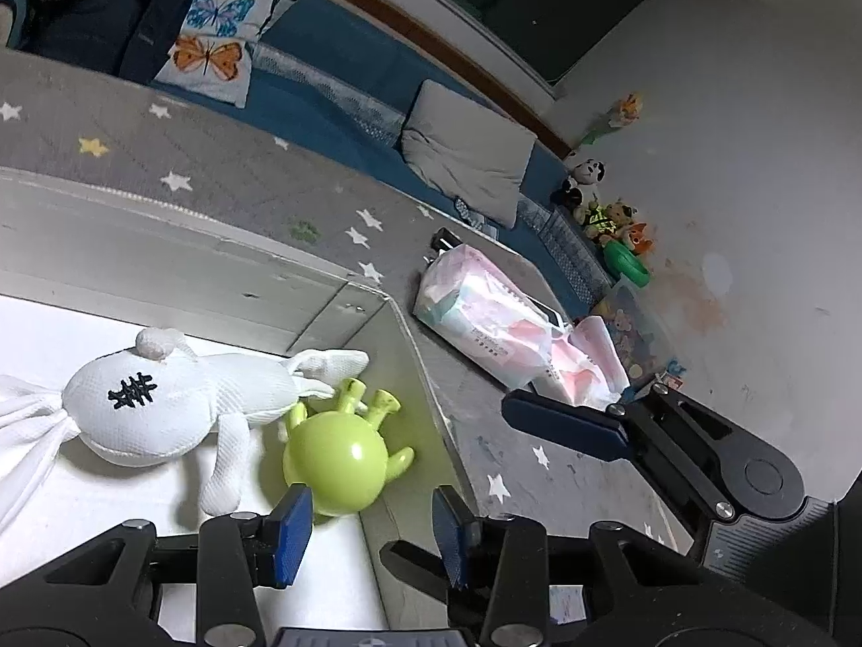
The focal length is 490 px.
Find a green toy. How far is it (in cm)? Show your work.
Position in the image: (335, 451)
Edges: (328, 411), (371, 503)
Size in pixels = √((371 − 328)² + (503 − 411)²) = 102 px
Physical size ≈ 4.7 cm
Distance = focal length × physical size / size in pixels = 490 × 4.7 / 102 = 22.6 cm
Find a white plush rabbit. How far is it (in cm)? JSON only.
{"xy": [144, 403], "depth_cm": 16.5}
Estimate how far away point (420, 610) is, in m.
0.211
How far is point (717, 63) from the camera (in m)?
1.684
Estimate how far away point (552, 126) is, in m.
2.547
